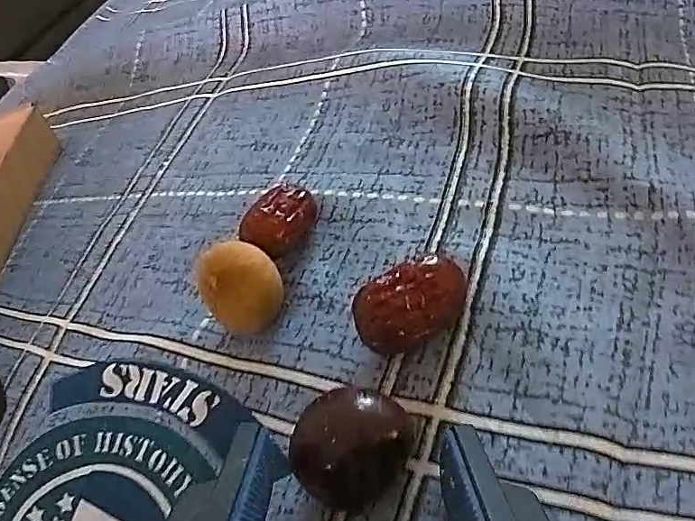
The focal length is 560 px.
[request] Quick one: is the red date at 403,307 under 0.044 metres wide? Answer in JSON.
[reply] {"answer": true}
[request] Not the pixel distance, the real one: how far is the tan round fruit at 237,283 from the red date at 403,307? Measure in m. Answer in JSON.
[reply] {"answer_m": 0.050}
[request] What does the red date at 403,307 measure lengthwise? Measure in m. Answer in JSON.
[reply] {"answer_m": 0.031}
